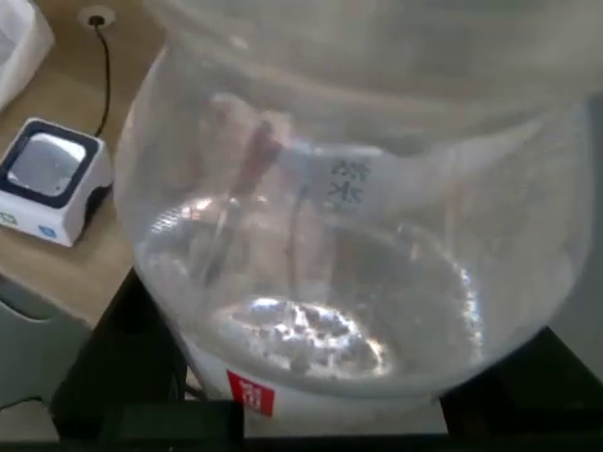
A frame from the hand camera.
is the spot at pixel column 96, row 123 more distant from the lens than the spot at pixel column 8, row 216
Yes
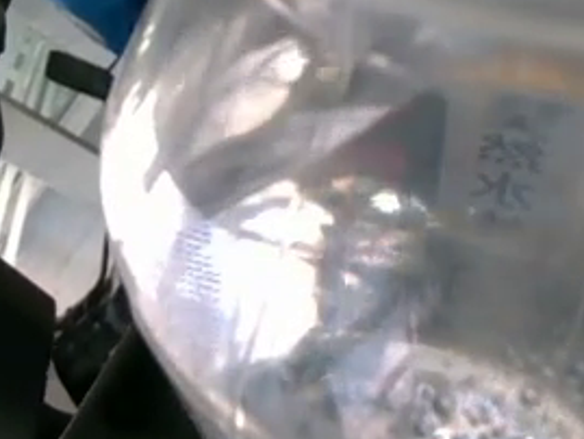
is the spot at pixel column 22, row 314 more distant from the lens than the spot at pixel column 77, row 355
No
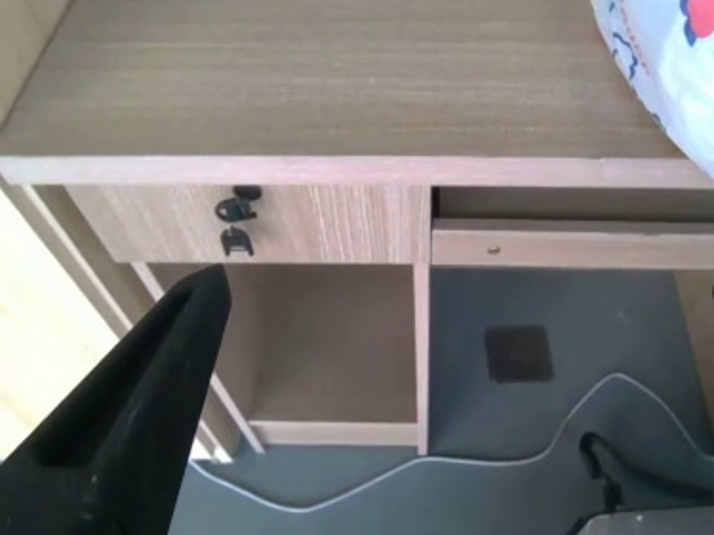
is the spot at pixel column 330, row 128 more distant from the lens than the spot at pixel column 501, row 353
No
